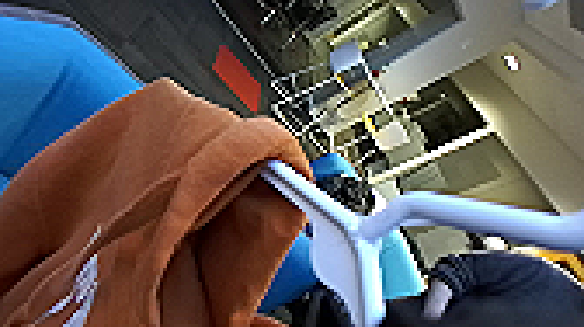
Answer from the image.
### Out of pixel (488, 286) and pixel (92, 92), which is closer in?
pixel (92, 92)

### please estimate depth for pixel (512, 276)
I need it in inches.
about 32.5 in

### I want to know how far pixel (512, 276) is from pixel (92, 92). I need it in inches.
about 42.8 in

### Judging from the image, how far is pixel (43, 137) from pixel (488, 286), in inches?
about 44.1 in

